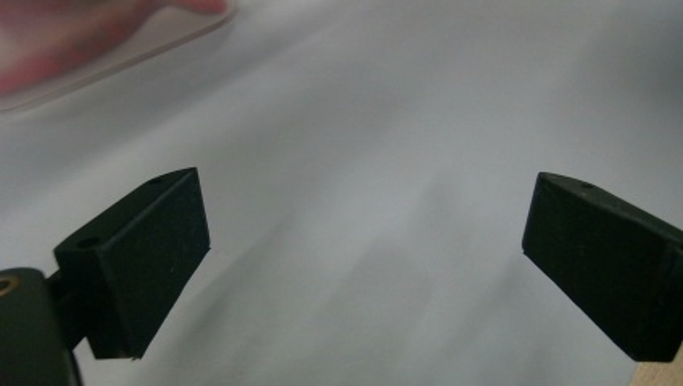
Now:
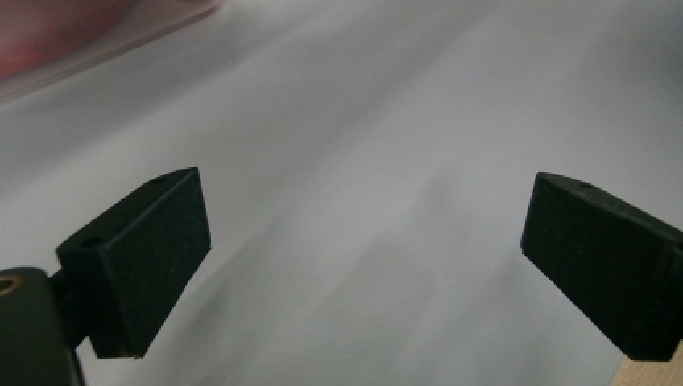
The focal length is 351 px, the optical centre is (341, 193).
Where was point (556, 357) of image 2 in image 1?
[563, 367]
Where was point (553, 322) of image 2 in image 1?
[560, 331]
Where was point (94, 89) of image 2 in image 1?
[106, 98]
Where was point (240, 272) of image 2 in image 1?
[244, 277]
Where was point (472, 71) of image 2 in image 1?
[477, 79]
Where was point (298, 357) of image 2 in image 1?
[300, 363]
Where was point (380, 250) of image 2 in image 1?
[384, 256]
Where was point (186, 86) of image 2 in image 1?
[194, 94]
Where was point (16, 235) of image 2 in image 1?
[28, 238]
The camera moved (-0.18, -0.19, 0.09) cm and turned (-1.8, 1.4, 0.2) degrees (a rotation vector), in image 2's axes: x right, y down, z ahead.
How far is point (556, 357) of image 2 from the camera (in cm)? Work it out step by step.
Same point in image 1: (563, 367)
Lens distortion: small
Without the rotation = (563, 367) rotated by (1.8, -1.4, -0.2) degrees = (549, 350)
Disparity in x = 549 − 556 = -7 px, too small to triangulate
Estimated depth ≈ 11.2 cm
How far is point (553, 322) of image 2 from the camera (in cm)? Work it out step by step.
Same point in image 1: (560, 331)
Lens distortion: small
Without the rotation = (560, 331) rotated by (1.8, -1.4, -0.2) degrees = (546, 316)
Disparity in x = 546 − 553 = -7 px, too small to triangulate
Estimated depth ≈ 11.7 cm
